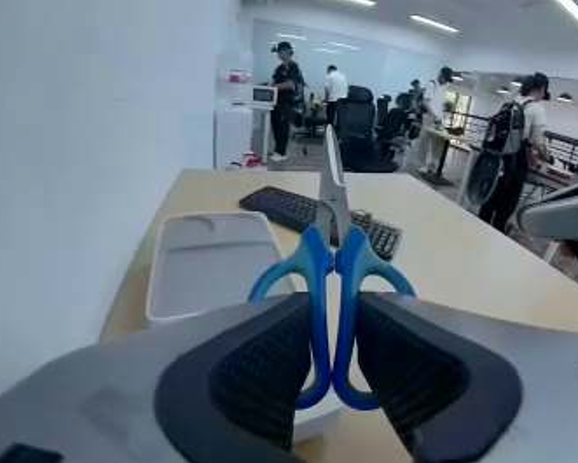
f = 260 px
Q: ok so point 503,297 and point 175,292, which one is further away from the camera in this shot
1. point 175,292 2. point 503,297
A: 2
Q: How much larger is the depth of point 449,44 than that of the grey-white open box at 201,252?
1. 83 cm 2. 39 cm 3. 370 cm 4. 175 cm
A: 3
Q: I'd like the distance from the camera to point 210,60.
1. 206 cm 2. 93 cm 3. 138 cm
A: 3
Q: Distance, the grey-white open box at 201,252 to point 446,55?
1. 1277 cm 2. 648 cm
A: 2
